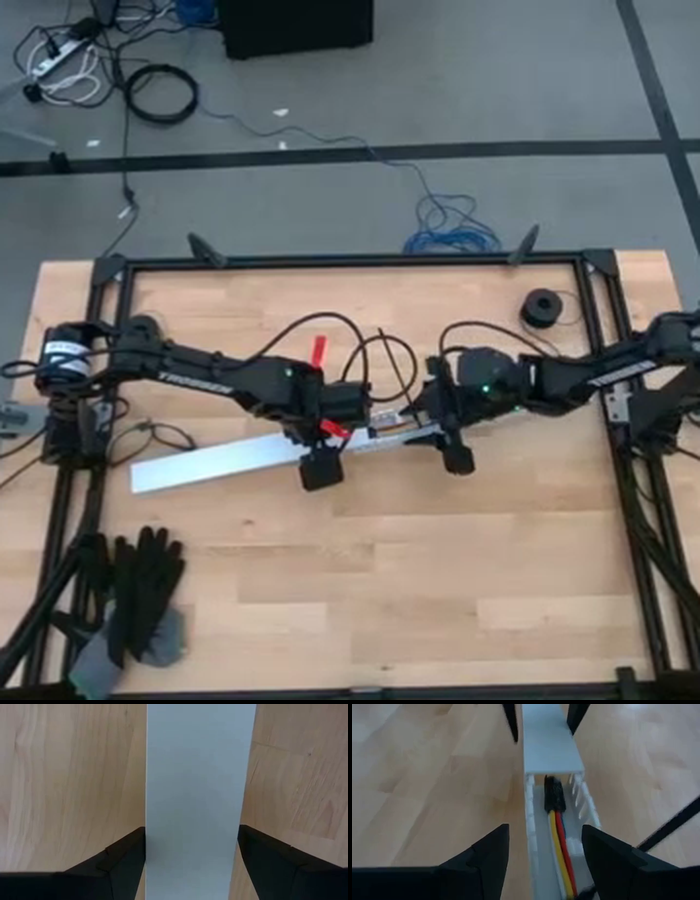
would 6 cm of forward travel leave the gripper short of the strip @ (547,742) Yes.
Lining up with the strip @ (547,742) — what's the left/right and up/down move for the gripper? Right by 0.9 cm, up by 5.0 cm.
